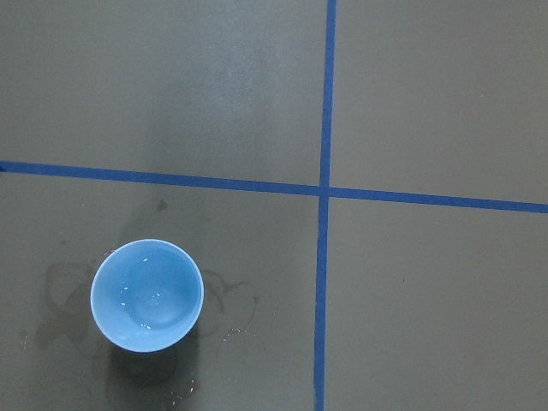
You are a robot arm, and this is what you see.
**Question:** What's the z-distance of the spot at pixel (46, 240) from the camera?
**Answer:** 35.2 centimeters

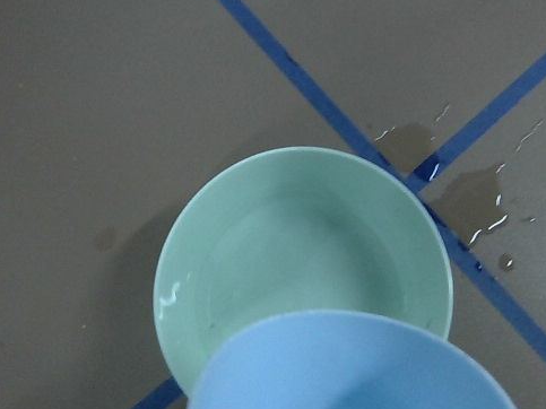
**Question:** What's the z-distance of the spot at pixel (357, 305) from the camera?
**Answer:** 24.3 centimeters

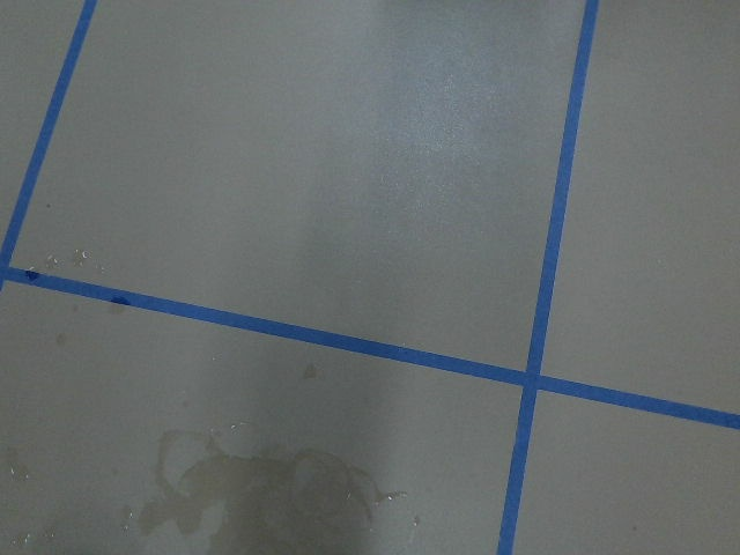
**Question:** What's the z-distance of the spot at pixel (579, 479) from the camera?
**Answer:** 36.4 centimeters

